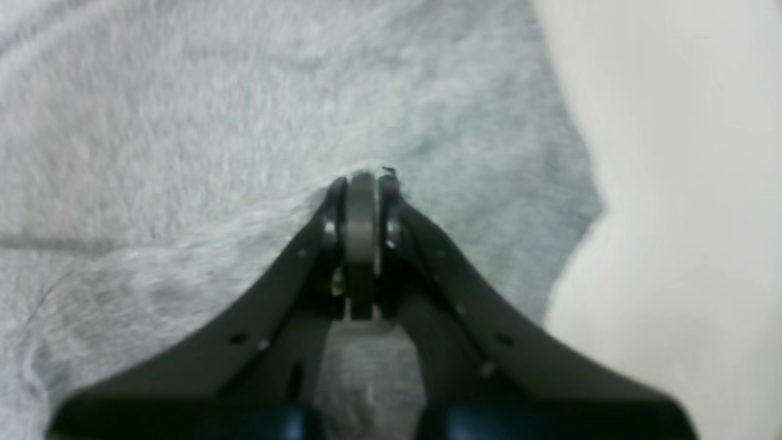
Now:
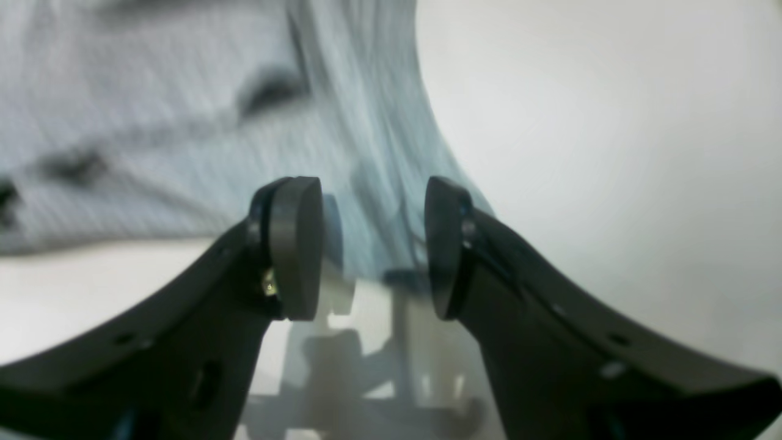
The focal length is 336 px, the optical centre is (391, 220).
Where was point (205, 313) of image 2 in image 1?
on the gripper
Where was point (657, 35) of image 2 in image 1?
[752, 365]
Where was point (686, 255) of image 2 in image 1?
out of view
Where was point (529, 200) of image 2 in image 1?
out of view
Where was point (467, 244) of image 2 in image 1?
on the gripper
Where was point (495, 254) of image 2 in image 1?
on the gripper
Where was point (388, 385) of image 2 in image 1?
out of view
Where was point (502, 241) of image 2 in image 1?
on the gripper
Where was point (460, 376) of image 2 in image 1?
out of view
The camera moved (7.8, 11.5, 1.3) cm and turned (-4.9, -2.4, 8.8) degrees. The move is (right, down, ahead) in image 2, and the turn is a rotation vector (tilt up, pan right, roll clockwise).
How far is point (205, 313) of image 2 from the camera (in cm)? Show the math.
In image 1: it moves with the camera, so can't triangulate
Estimated depth ≈ 6.4 cm
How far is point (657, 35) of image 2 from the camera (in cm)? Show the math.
In image 1: (752, 365)
Lens distortion: too large to triangulate
Estimated depth ≈ 15.1 cm
